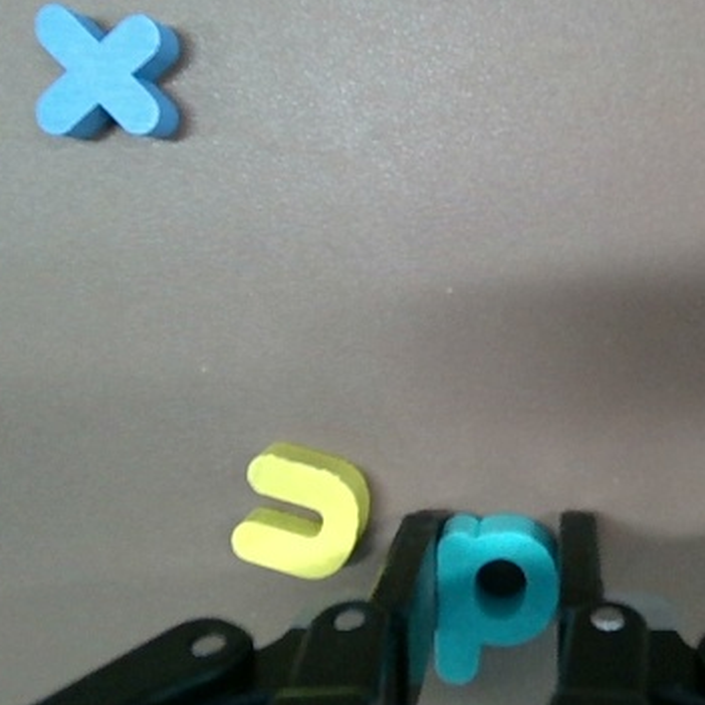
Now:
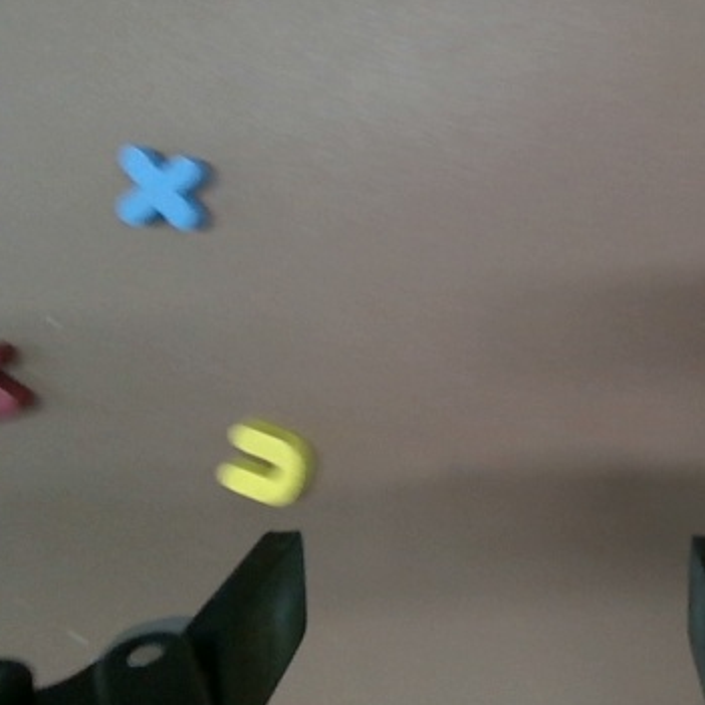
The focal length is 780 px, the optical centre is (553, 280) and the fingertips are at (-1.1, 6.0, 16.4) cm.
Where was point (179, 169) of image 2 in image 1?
[134, 40]
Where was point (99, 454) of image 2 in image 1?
[39, 523]
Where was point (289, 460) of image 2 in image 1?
[338, 504]
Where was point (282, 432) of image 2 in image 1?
[327, 461]
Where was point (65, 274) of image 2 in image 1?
out of view
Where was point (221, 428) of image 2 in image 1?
[235, 463]
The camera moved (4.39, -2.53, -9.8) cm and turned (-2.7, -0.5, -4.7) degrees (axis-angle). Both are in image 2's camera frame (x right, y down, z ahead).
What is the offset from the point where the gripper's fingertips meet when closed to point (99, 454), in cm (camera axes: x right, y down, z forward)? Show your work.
Same point in image 1: (39, 523)
Lens distortion: small
Without the rotation = (39, 523) rotated by (2.7, 0.5, 4.7) degrees = (39, 440)
Parallax in x = 39 - 99 = -60 px
Pixels from centre = 39 - 553 = -514 px
Depth = (focal length × move right - pixels from centre × move ahead) / parallax = (780 × 4.39 - (-514) × (-9.8)) / (-60) = (3424.2 - 5037.2) / (-60) = -1613 / (-60) = 26.9 cm
Right of the camera ≈ -15.8 cm
Down from the camera ≈ 6.1 cm
Offset = (right, down, depth) - fingertips = (-15.8, 6.1, 26.9) - (-1.1, 6.0, 16.4) = (-14.7, 0.1, 10.5) cm
Between the fingers? no
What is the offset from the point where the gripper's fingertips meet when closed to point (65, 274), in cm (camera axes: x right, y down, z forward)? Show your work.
Same point in image 1: out of view, so can't triangulate
Depth by eye ≈ 25.4 cm
Right of the camera ≈ -16.1 cm
Down from the camera ≈ -0.2 cm
Offset = (right, down, depth) - fingertips = (-16.1, -0.2, 25.4) - (-1.1, 6.0, 16.4) = (-15.0, -6.2, 9.0) cm
Between the fingers? no
